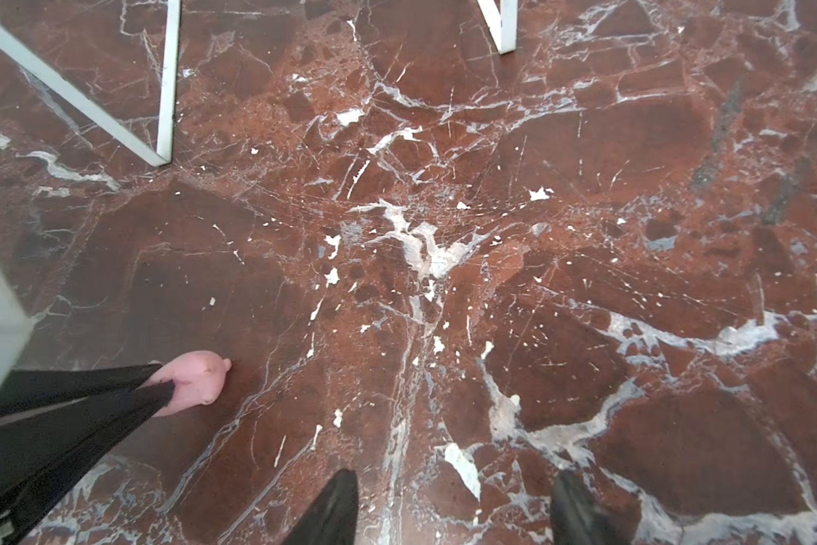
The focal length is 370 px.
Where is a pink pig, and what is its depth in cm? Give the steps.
Pixel: (198, 371)
Edge pixels: (182, 354), (195, 405)
Size in pixels = √((195 - 182)² + (405 - 354)²) = 53 px
True size ≈ 2.7 cm
Distance from the camera = focal length × true size / size in pixels = 370 × 2.7 / 53 = 18.8 cm
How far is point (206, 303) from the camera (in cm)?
24.3
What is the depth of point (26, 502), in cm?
15.0
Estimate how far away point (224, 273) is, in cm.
25.0
